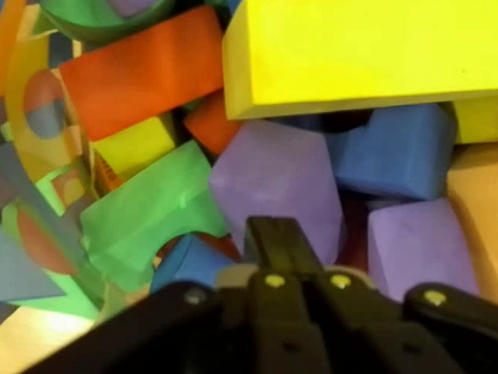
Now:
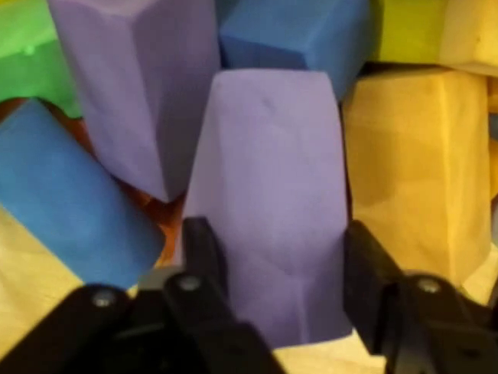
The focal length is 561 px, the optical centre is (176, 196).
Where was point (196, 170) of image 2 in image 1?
hidden
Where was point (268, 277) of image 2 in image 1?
hidden
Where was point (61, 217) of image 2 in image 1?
hidden
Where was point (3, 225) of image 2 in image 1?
hidden
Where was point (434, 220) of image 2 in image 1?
out of view
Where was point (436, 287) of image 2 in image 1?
on the gripper
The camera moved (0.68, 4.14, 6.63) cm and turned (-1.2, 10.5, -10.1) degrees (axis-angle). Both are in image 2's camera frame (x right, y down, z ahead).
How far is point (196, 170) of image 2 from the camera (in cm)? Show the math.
Same point in image 1: hidden, so can't triangulate
Estimated depth: about 16.7 cm
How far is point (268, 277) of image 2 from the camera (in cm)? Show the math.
Same point in image 1: hidden, so can't triangulate
Estimated depth: about 15.2 cm
